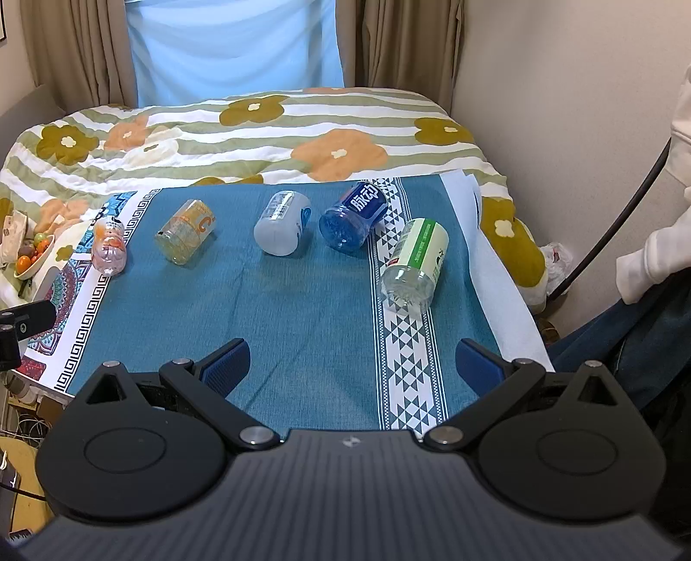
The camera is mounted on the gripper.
Q1. When you look at this picture and think about how far things are from the camera, which would you say is nearer, the point at (107, 164) or the wall at (562, 108)? Format: JSON
A1. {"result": "wall at (562, 108)"}

Q2. what is distance of the point at (300, 29) to the camera
In cm, please. Format: JSON
A2. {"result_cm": 126.9}

Q3. How much farther off is the point at (582, 180) than the point at (407, 247) (cm)? Format: JSON
A3. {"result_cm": 30.5}

Q4. Please tell me the depth of the point at (236, 74) as seen from the camera. In cm, please. Format: JSON
A4. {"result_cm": 138.5}

Q5. How far off is the wall at (562, 108) from the point at (107, 164) (cm)? Format: JSON
A5. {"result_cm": 156.7}

Q6. the camera and the point at (93, 329) less than 60 cm apart? Format: JSON
A6. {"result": true}

Q7. How far off is the point at (443, 299) from whoever took this picture (cm)? Format: JSON
A7. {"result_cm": 39.2}

Q8. need distance the point at (407, 247) to the point at (93, 329)
In cm, please. Format: JSON
A8. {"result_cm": 44.2}

